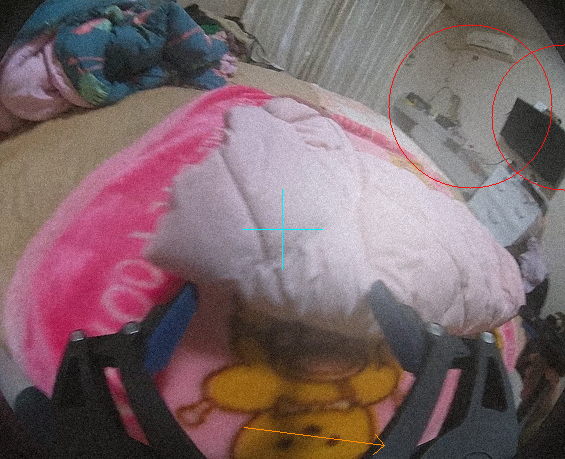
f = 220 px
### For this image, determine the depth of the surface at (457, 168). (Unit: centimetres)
139.3

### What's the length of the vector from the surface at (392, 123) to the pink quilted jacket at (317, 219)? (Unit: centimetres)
176.3

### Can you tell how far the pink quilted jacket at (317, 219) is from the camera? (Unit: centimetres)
11.7

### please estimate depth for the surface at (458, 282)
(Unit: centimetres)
14.8

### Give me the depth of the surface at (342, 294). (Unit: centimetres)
10.9

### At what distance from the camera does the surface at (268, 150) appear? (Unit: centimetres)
12.2

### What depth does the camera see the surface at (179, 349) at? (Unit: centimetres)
13.2

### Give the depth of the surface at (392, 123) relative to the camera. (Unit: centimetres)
143.5

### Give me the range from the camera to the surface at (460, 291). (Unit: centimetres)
15.1

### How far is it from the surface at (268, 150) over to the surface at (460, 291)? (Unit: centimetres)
21.3

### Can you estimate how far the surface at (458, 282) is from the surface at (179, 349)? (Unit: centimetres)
24.5

